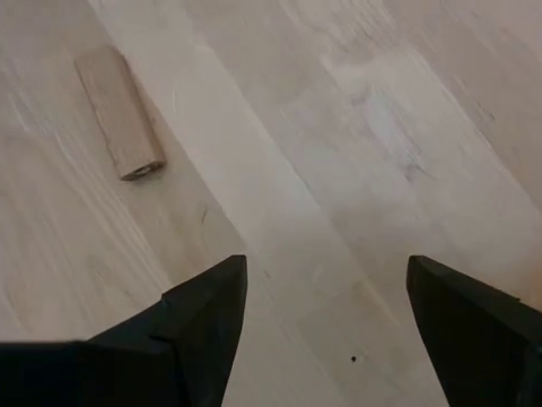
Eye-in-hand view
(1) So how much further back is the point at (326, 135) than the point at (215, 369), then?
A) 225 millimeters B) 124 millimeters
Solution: B) 124 millimeters
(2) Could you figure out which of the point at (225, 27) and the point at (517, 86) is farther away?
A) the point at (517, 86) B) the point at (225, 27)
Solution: B) the point at (225, 27)
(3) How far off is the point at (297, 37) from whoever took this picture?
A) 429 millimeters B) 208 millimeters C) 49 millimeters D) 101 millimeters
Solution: B) 208 millimeters
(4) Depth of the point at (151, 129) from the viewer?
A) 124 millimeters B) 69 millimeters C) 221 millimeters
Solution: C) 221 millimeters
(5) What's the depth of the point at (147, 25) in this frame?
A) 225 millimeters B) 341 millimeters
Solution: A) 225 millimeters
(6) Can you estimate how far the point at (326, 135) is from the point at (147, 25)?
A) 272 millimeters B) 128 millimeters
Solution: B) 128 millimeters
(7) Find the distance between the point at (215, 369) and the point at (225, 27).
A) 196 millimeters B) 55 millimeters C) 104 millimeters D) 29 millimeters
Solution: A) 196 millimeters
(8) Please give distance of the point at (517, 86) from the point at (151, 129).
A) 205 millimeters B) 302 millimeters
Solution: A) 205 millimeters
